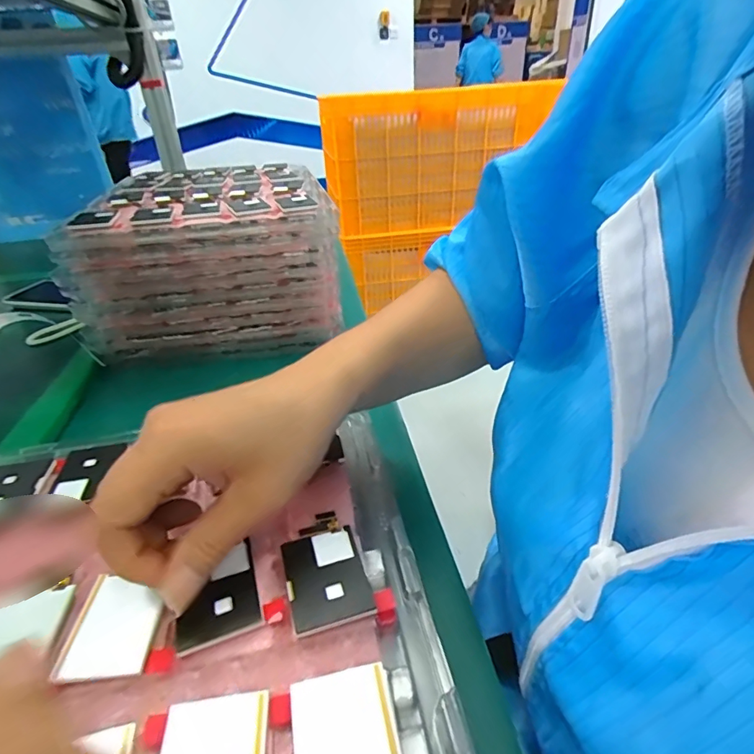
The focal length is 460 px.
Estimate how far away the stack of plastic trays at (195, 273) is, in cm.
57.9
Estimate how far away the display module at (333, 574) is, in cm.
21.6
